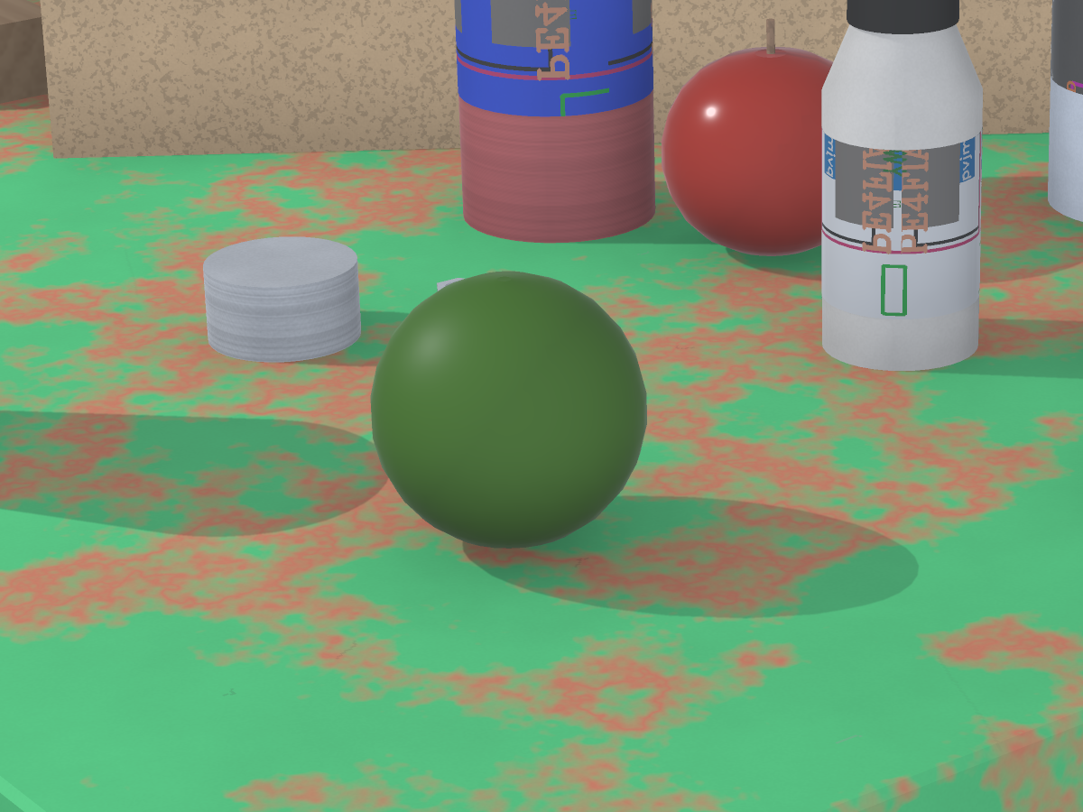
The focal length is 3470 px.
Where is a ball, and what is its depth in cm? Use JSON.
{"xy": [508, 410], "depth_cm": 80.4}
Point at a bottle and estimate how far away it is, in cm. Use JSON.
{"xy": [901, 189], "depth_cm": 92.7}
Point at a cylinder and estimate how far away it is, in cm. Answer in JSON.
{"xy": [282, 299], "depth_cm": 96.0}
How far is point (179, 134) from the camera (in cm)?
114.8
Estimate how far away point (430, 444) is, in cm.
81.0
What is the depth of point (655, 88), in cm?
114.1
